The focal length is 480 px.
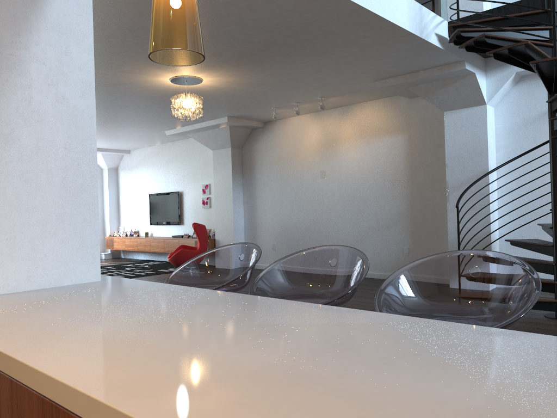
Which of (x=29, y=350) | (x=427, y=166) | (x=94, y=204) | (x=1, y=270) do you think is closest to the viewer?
(x=29, y=350)

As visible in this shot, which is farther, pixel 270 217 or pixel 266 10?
pixel 270 217

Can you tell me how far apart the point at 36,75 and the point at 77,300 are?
3.58 feet

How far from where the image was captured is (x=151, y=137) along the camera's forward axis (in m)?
11.3

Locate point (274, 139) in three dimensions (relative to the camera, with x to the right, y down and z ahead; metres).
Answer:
(-0.07, -1.39, 9.65)

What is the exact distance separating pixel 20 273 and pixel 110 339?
114 centimetres

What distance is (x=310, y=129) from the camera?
902 cm

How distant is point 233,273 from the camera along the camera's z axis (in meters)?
2.65

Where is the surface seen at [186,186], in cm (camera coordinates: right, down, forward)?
(-221, -53, 1163)

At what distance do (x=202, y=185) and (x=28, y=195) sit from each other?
29.6ft

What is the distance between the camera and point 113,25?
4.57 metres

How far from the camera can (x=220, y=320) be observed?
1.45 m

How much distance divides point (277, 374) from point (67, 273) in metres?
1.69

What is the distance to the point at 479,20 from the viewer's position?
5.17 m

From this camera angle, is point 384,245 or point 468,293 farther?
point 384,245

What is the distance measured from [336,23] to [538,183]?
3670 millimetres

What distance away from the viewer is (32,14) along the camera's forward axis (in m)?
2.23

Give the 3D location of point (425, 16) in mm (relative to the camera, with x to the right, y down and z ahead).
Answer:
(1594, -2097, 5247)

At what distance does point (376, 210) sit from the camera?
26.6 feet

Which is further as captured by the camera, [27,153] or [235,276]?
[235,276]

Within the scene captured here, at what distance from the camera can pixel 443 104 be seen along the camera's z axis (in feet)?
22.6

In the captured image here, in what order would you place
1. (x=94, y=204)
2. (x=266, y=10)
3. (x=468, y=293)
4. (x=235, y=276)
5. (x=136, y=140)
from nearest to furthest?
(x=468, y=293)
(x=94, y=204)
(x=235, y=276)
(x=266, y=10)
(x=136, y=140)

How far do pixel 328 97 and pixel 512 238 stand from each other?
347 centimetres
